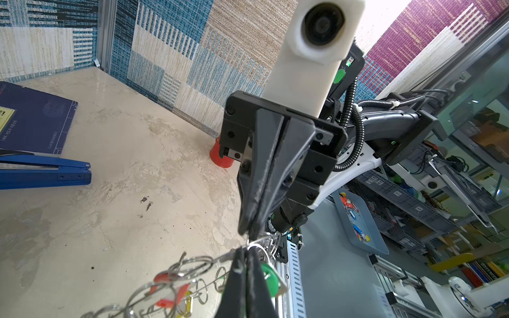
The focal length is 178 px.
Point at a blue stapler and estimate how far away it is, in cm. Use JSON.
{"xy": [43, 171], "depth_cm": 31.4}
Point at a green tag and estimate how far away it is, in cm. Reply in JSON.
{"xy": [269, 277], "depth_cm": 7.3}
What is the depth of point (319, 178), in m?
0.160
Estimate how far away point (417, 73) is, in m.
0.573
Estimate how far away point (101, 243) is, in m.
0.316
